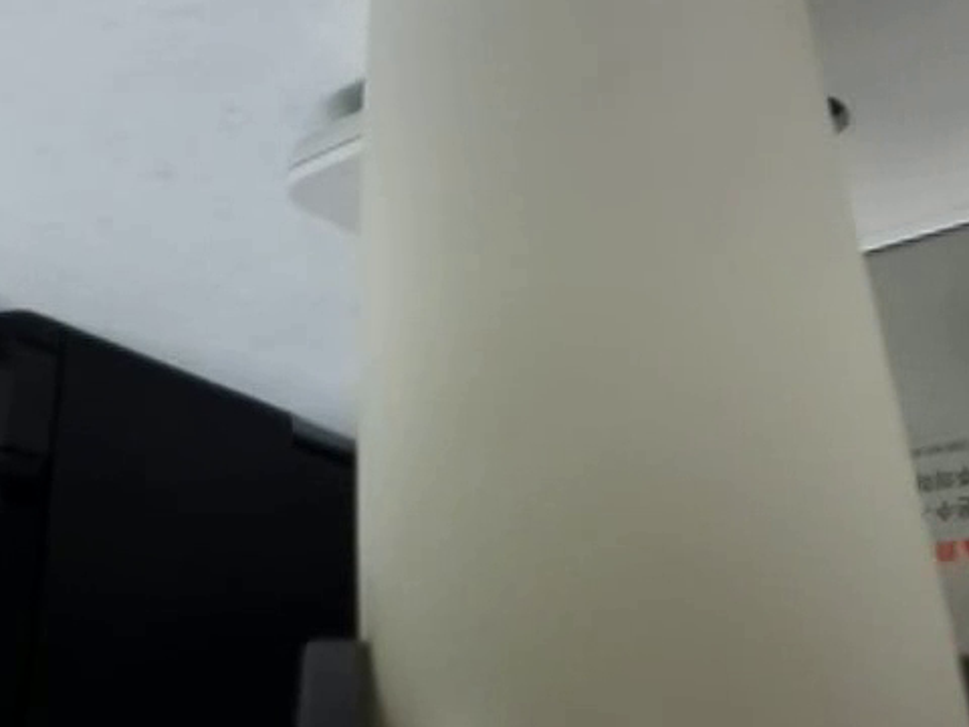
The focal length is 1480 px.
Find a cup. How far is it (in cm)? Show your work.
Pixel: (622, 419)
Endpoints: (359, 548), (902, 422)
Size in pixels = √((902 - 359)² + (548 - 422)²) = 557 px
True size ≈ 5.7 cm
Depth = focal length × true size / size in pixels = 1480 × 5.7 / 557 = 15.1 cm
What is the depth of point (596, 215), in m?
0.15
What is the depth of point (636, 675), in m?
0.13
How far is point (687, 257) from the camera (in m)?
0.15
